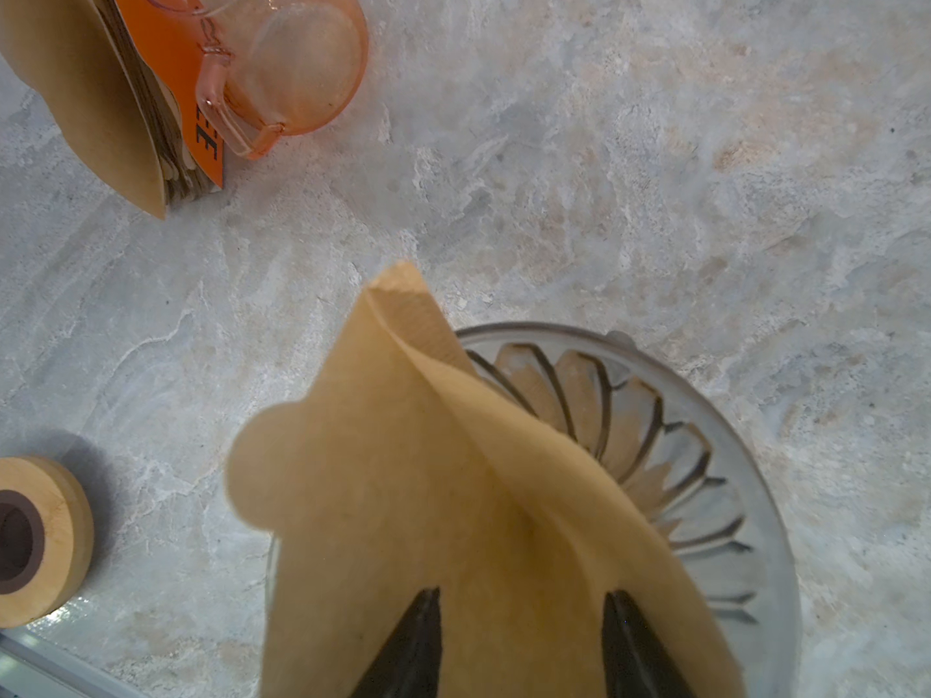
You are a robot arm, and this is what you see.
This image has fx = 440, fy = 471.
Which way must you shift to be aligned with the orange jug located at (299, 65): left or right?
left
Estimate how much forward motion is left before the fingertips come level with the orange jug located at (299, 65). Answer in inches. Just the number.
11.5
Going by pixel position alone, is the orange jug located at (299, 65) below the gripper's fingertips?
no
